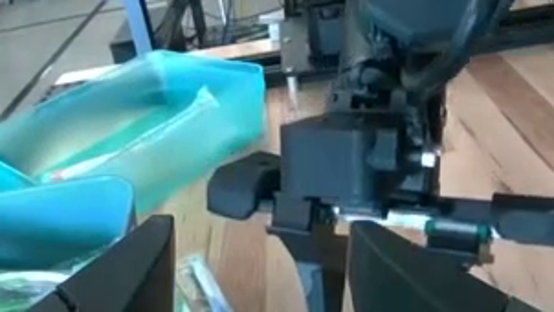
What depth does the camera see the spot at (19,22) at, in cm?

500.9 cm.

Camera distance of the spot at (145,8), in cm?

176.7 cm.

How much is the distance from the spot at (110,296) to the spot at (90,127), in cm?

62.2 cm.

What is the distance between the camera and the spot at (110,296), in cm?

7.3 cm.

